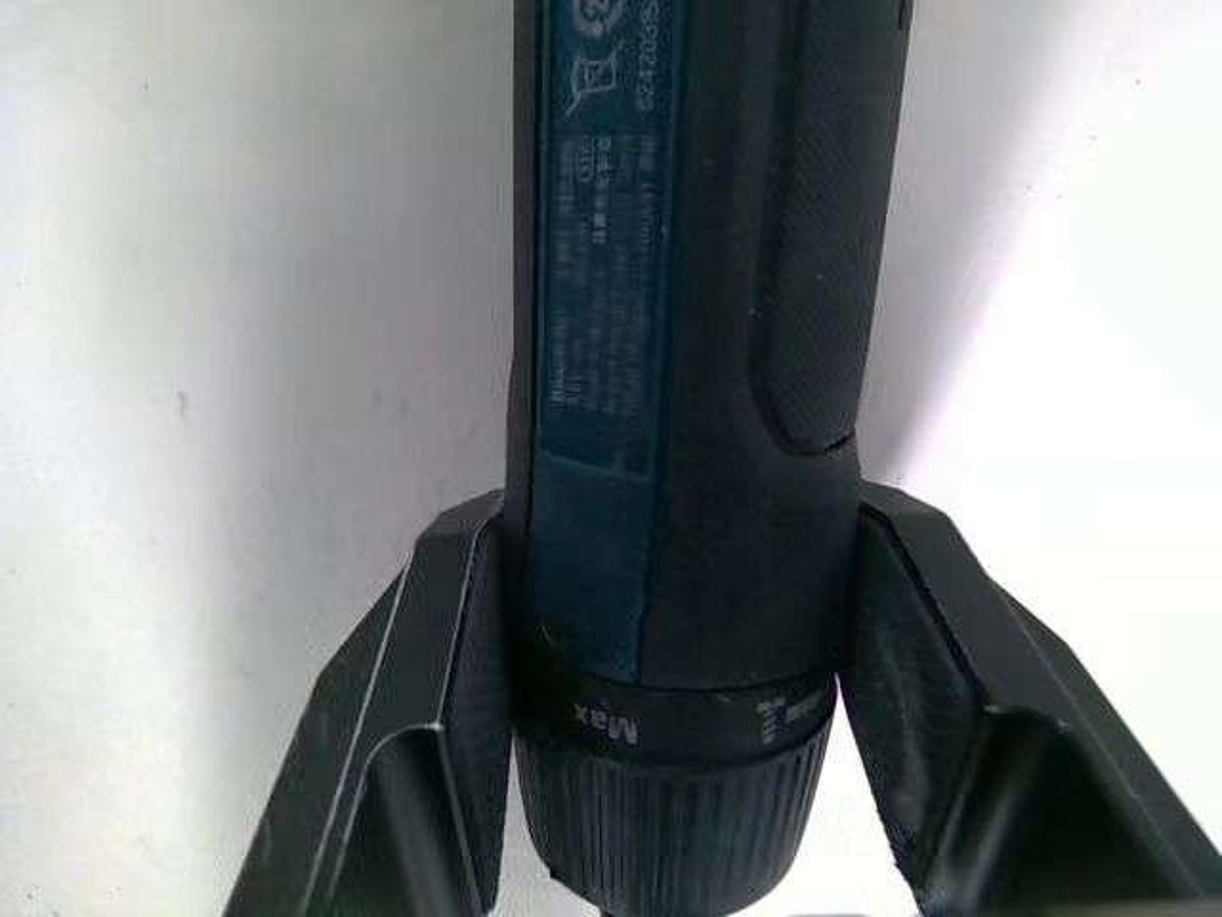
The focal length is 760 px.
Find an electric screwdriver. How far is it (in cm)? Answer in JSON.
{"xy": [707, 151], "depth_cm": 6.0}
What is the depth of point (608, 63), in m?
0.061
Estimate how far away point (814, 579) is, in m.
0.074
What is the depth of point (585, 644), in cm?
7.4
